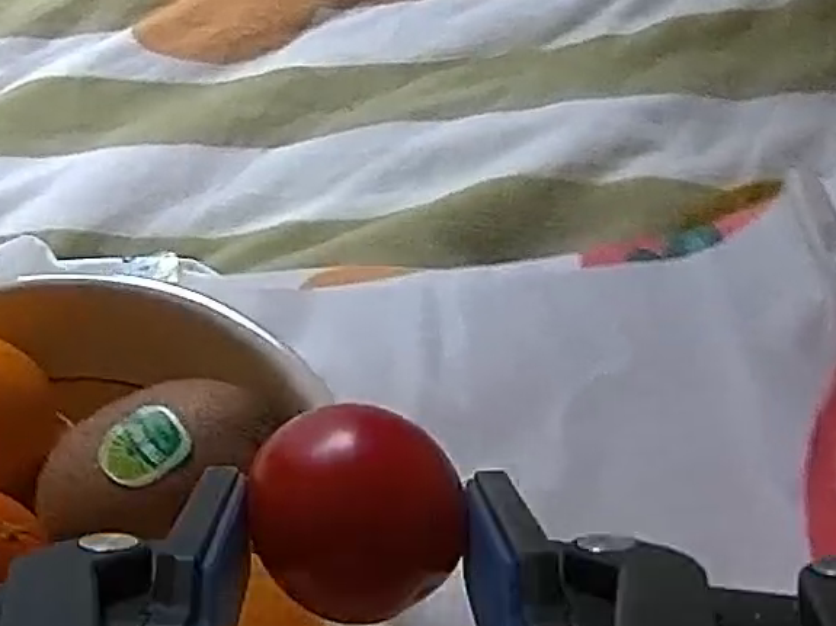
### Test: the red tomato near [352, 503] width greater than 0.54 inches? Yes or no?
Yes

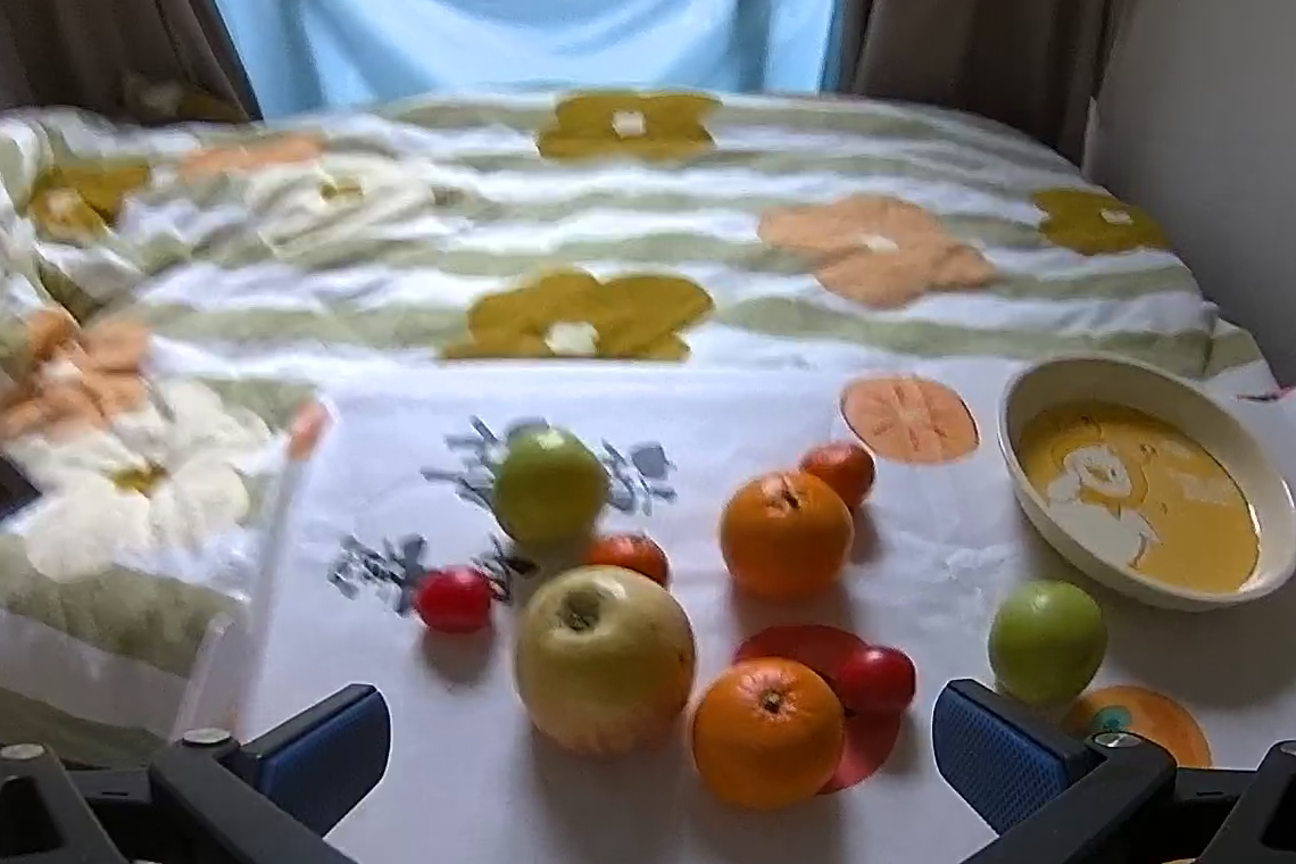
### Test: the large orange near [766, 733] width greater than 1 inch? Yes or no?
Yes

